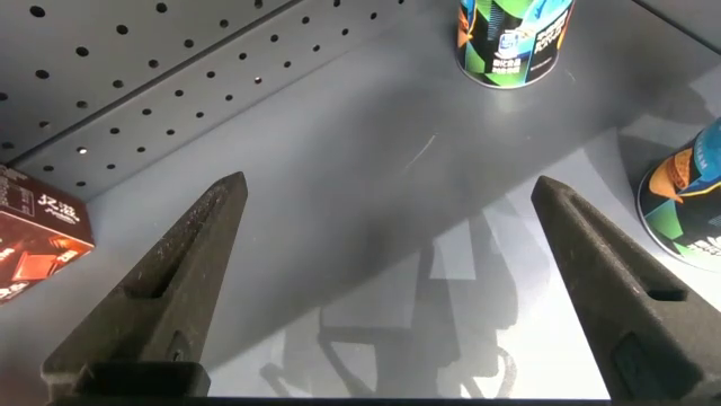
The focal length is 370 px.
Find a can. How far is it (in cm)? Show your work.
Location: (512, 29)
Endpoints: (457, 44), (561, 44)
Apparent size = 561 - 457 = 104 px
Real size ~ 6.0 cm
Distance from the camera = focal length * real size / apparent size = 370 * 6.0 / 104 = 21.3 cm
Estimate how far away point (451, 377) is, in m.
0.168
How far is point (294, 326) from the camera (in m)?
0.188
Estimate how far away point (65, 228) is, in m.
0.212
